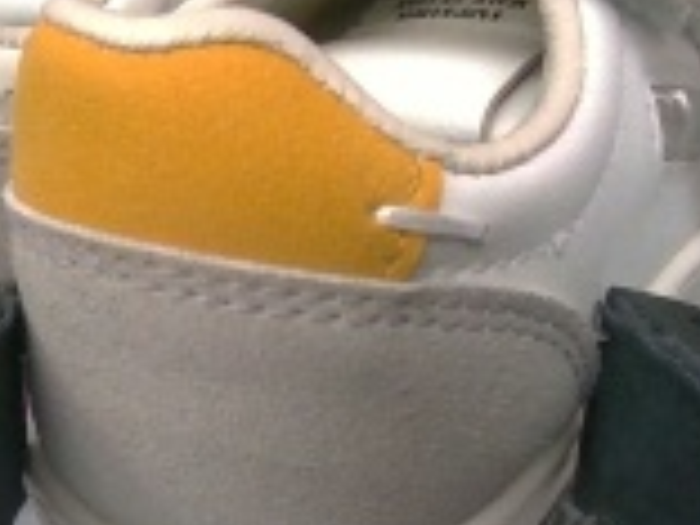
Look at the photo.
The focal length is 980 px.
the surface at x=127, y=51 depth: 76 mm
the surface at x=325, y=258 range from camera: 84 mm
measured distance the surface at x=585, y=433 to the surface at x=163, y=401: 42 mm
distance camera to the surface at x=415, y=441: 98 mm
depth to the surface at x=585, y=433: 99 mm
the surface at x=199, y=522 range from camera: 99 mm
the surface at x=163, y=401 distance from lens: 81 mm
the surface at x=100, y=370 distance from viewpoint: 82 mm
